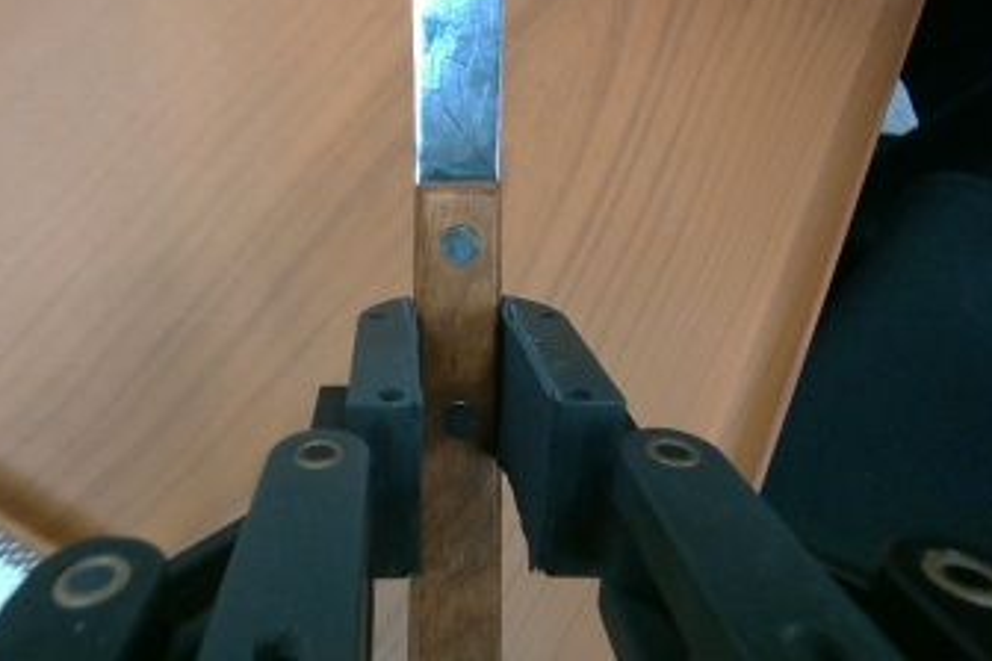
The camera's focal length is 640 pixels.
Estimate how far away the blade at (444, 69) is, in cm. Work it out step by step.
Actual span ≈ 1.2 cm
Opposite edges: (414, 69), (500, 69)
Apparent span = 500 − 414 = 86 px
Distance = focal length × actual span ÷ apparent span = 640 × 1.2 ÷ 86 = 8.9 cm
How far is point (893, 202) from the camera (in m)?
0.264
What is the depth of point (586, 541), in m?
0.077
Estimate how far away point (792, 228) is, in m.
0.239
